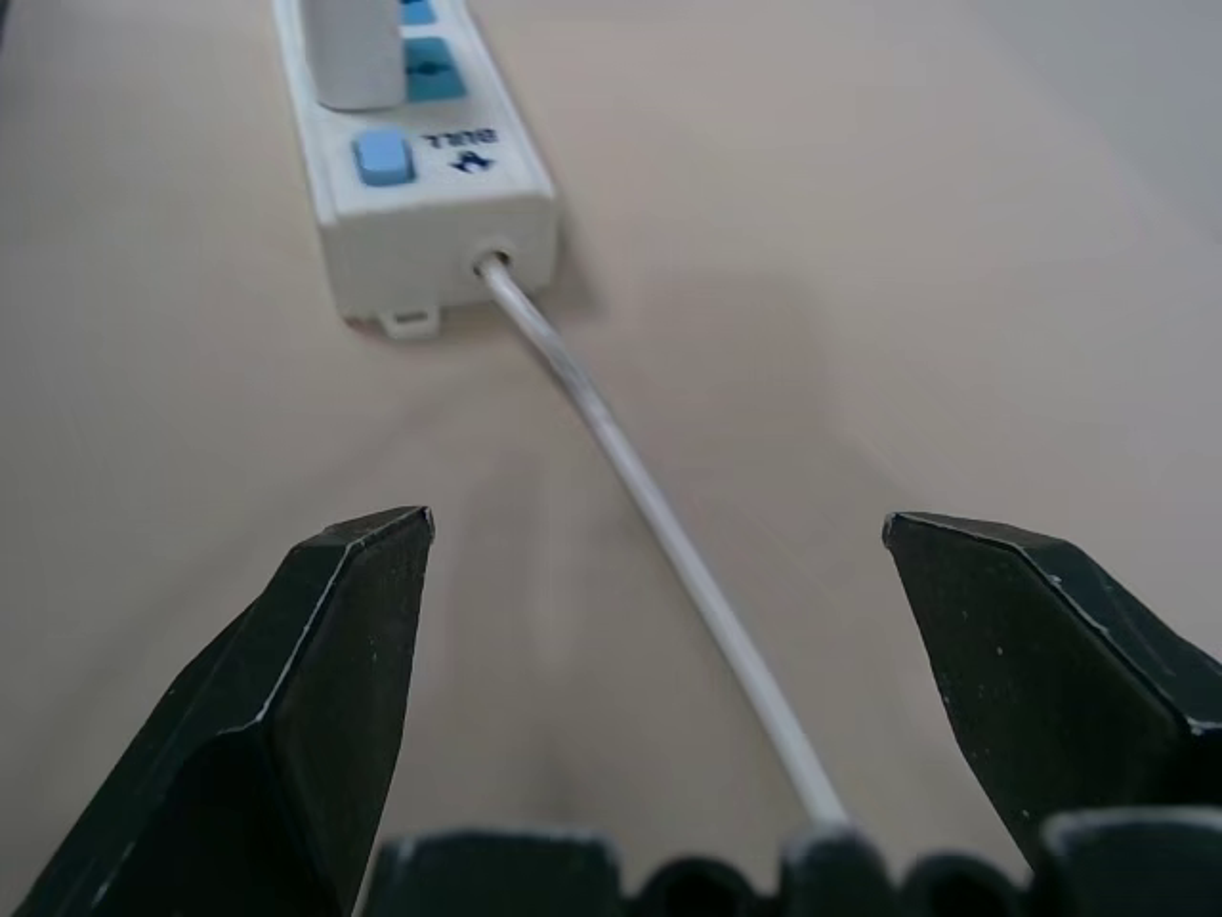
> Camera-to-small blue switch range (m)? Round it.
0.18 meters.
